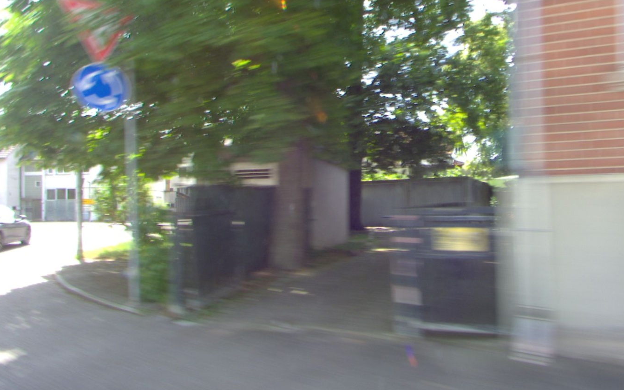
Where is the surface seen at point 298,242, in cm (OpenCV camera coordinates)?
(-21, 79, 785)

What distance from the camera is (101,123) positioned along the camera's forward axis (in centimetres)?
882

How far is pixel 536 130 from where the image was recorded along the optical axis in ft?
12.5

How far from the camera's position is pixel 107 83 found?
245 inches

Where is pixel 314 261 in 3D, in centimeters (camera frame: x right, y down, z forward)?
(6, 122, 866)

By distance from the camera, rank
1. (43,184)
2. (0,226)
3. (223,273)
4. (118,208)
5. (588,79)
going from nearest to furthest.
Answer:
(588,79)
(223,273)
(118,208)
(0,226)
(43,184)

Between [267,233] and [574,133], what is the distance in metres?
5.43

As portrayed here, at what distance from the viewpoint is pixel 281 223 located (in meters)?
7.87

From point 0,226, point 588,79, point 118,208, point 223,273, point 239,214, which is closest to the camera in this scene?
point 588,79

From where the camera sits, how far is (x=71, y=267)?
9590 mm

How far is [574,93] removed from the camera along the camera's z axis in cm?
371

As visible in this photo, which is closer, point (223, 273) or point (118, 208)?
point (223, 273)

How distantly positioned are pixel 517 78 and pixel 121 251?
33.9 feet

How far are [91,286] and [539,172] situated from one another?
690 cm

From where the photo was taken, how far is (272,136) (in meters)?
7.38

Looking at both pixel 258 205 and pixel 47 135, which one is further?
pixel 47 135

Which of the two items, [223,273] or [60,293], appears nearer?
[223,273]

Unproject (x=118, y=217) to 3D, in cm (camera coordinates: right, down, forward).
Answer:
(-487, 55, 1217)

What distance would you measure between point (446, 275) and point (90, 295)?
17.1 feet

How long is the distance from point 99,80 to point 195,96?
1222 millimetres

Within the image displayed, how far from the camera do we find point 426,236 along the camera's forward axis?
15.6 feet

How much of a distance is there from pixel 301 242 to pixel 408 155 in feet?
29.4

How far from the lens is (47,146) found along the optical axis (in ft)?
30.7
